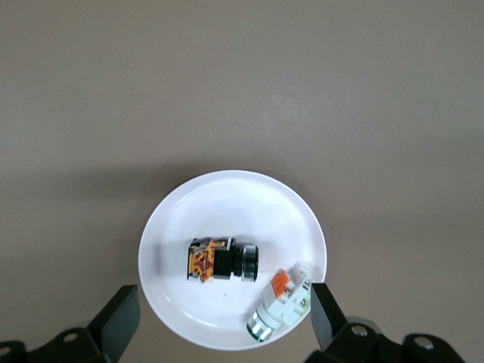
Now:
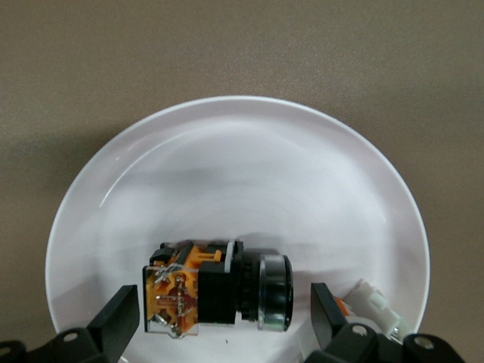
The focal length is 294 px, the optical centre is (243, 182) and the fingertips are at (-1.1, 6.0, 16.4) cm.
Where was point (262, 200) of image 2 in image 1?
[246, 217]
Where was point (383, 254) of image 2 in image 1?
[307, 248]
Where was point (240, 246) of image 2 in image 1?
[234, 240]
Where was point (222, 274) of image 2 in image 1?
[225, 251]
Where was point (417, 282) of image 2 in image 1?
[322, 261]
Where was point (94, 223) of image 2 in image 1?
[161, 226]
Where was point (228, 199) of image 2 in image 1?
[229, 216]
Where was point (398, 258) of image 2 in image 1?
[314, 250]
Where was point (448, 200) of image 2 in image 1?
[340, 221]
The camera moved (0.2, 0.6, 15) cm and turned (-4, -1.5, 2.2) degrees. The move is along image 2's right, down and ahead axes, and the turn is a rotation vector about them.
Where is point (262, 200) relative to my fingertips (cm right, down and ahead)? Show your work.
Same point in image 1: (246, 217)
Lens distortion: small
With the camera's turn undone = (246, 217) rotated by (4, 1.5, -2.2) degrees = (255, 196)
Shift in x = 255 - 262 = -7 px, too small to triangulate
Depth ≈ 14.9 cm
Right of the camera = (x - centre x) · depth / focal length = (262 - 243) · 14.9 / 294 = 1.0 cm
Down from the camera = (y - centre y) · depth / focal length = (200 - 182) · 14.9 / 294 = 0.9 cm
From the fingertips = (right, down, depth) - fingertips = (1.0, 0.9, 14.9) - (-1.1, 6.0, 16.4) = (2.1, -5.1, -1.5) cm
Between the fingers? no
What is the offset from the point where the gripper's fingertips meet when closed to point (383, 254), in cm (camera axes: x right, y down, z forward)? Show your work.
Same point in image 1: (307, 248)
Lens distortion: small
With the camera's turn undone = (307, 248) rotated by (4, 1.5, -2.2) degrees = (316, 224)
Shift in x = 316 - 383 = -67 px
Pixels from centre = 316 - 243 = 73 px
Depth = (focal length · move right - pixels from centre · move ahead) / shift = (294 · 0.2 - 73 · 15) / (-67) = (58.8 - 1095) / (-67) = -1036.2 / (-67) = 15.5 cm
Right of the camera = (x - centre x) · depth / focal length = (383 - 243) · 15.5 / 294 = 7.4 cm
Down from the camera = (y - centre y) · depth / focal length = (254 - 182) · 15.5 / 294 = 3.8 cm
From the fingertips = (right, down, depth) - fingertips = (7.4, 3.8, 15.5) - (-1.1, 6.0, 16.4) = (8.5, -2.2, -0.9) cm
Between the fingers? no
